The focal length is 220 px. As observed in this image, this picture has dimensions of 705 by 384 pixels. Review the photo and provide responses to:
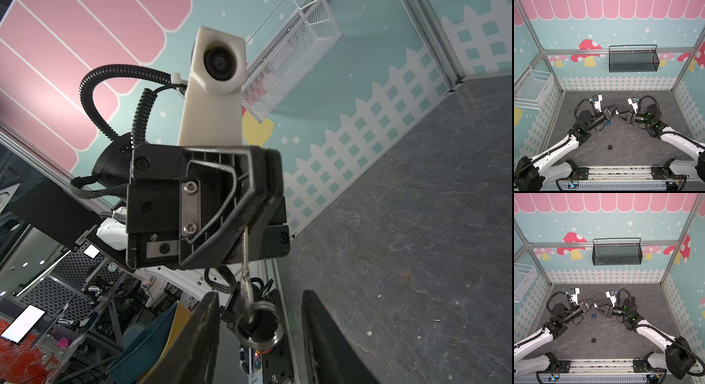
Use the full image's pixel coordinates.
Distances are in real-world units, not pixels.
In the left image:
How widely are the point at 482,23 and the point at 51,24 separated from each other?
104.0 cm

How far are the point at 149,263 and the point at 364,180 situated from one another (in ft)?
1.999

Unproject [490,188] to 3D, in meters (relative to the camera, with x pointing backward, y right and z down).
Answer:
(-0.349, 0.394, -0.007)

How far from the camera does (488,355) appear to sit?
24.8cm

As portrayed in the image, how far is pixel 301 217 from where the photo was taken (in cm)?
75.4

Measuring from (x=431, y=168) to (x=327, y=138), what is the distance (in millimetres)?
284

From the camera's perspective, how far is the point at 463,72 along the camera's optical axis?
582mm

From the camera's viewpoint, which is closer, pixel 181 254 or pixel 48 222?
pixel 181 254

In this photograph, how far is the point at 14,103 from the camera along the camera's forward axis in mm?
597

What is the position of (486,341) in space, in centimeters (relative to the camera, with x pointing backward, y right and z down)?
(-25.5, 27.5, 16.6)

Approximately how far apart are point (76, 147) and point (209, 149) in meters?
0.753

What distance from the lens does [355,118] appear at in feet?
2.124

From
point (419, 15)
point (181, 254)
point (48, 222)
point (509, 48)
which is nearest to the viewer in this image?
point (181, 254)

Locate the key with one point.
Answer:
[245,253]

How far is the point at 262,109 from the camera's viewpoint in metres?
0.489

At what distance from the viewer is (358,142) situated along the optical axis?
0.673 meters

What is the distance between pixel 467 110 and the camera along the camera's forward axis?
483mm

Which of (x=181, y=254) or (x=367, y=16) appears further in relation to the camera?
(x=367, y=16)
